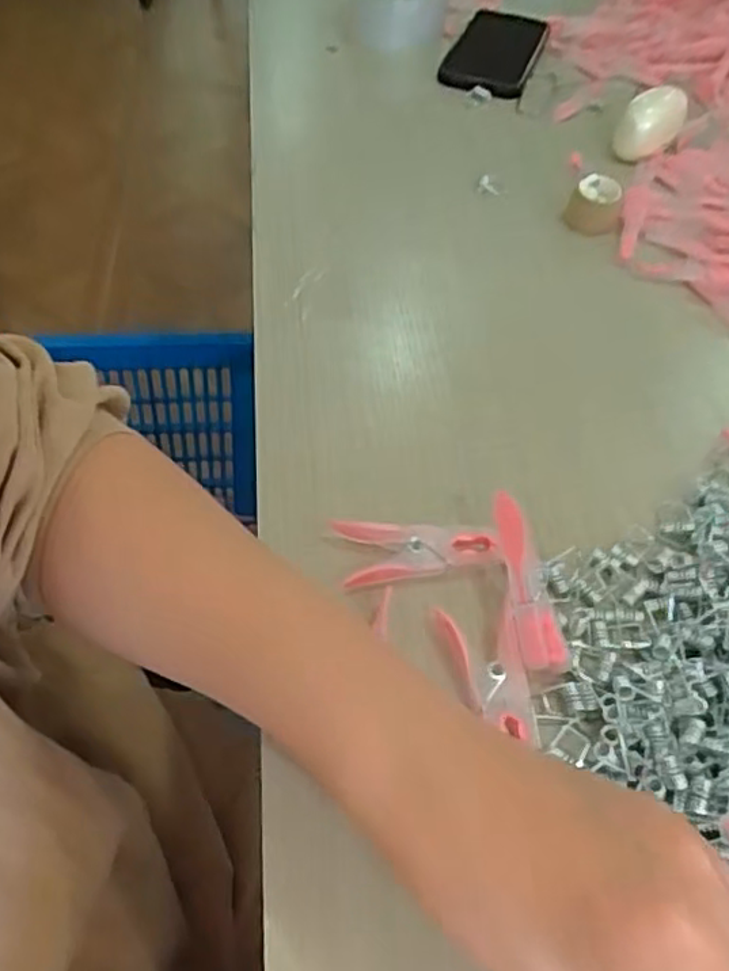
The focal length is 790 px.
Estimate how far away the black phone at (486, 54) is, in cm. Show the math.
Edges: (437, 80), (548, 25)
Real span across the line of sight ≈ 10.1 cm
Span in the image = √((548 − 437)² + (80 − 25)²) = 124 px
Depth = focal length × real span / span in the image = 790 × 10.1 / 124 = 64.3 cm
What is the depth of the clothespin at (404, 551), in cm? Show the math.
Edges: (345, 578), (499, 554)
Real span across the line of sight ≈ 7.2 cm
Span in the image = √((499 − 345)² + (578 − 554)²) = 156 px
Depth = focal length × real span / span in the image = 790 × 7.2 / 156 = 36.5 cm
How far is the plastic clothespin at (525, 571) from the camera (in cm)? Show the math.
Edges: (495, 494), (554, 674)
Real span across the line of sight ≈ 8.2 cm
Span in the image = √((554 − 495)² + (674 − 494)²) = 189 px
Depth = focal length × real span / span in the image = 790 × 8.2 / 189 = 34.3 cm
